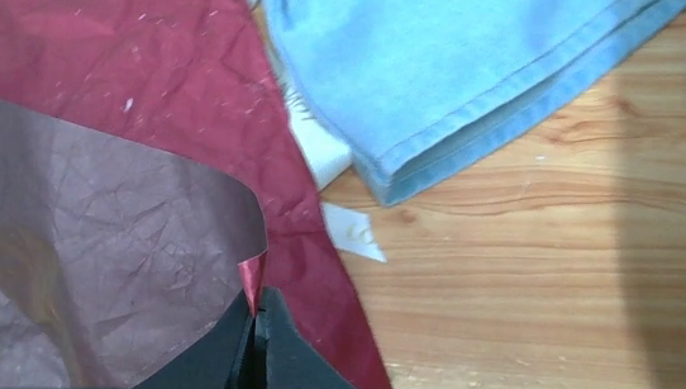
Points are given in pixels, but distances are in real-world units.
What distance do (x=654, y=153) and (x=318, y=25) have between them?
0.673ft

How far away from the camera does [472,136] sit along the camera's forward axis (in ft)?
1.04

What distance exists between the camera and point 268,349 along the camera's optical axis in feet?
0.31

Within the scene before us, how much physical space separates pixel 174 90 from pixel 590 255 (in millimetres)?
256

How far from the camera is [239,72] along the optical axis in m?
0.33

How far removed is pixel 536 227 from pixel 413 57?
11.7 centimetres

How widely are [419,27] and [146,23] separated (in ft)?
0.57

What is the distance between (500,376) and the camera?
28.0cm

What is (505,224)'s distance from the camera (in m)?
0.31

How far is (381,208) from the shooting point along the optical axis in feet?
1.04

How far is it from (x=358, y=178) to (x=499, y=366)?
127 millimetres

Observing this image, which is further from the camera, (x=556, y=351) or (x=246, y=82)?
(x=246, y=82)

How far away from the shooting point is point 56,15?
0.35m

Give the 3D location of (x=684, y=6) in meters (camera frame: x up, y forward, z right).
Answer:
(0.109, 0.349, 0.199)

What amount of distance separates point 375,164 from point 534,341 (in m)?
0.12

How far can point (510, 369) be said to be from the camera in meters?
0.28

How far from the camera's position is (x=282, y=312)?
11.8 centimetres

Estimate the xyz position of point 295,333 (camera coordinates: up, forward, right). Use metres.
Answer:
(-0.027, 0.104, -0.009)

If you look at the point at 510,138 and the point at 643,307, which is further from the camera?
the point at 510,138

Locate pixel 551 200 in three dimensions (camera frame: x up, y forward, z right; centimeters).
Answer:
(-0.4, 31.3, 11.3)

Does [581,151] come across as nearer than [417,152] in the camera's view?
No
